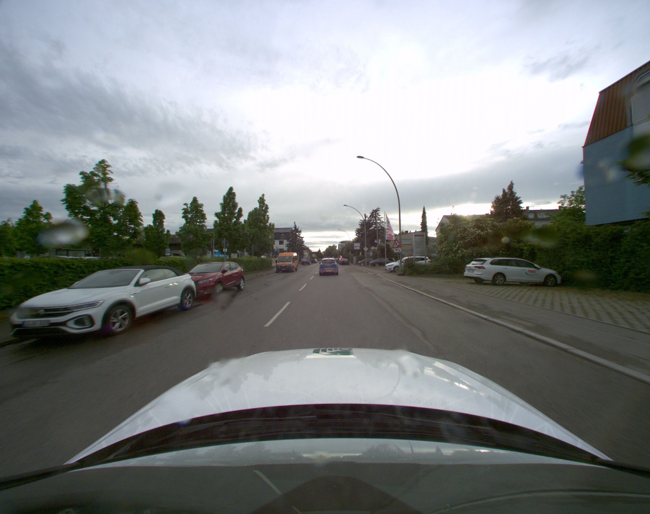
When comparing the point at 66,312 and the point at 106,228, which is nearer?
the point at 66,312

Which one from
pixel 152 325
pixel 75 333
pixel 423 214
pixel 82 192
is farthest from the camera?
pixel 423 214

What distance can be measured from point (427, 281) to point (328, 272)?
9.32 metres

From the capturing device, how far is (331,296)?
377 inches

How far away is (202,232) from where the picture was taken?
1761 centimetres

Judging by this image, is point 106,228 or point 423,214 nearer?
point 106,228

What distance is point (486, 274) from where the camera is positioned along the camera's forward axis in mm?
12526

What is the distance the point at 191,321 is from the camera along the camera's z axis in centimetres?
644

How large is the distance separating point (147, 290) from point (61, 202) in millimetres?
7078

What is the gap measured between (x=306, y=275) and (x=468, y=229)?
1351cm

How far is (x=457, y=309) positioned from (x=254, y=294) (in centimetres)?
821

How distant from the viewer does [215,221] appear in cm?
2331

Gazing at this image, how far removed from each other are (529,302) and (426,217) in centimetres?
4710

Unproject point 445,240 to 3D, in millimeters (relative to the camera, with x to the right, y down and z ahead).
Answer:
(11510, -1500, 24207)

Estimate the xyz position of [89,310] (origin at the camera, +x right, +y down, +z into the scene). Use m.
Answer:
(-4.92, 1.10, 4.98)

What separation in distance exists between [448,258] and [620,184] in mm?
9482

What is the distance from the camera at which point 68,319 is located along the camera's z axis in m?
4.81

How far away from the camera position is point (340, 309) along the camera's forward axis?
7163mm

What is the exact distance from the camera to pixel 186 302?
26.8 feet

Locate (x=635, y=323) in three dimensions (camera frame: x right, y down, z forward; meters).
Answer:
(6.29, 1.38, 5.00)

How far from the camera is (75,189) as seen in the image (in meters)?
9.80

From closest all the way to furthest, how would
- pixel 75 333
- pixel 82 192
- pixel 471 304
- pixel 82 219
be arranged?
pixel 75 333 → pixel 471 304 → pixel 82 192 → pixel 82 219

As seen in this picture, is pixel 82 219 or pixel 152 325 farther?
pixel 82 219
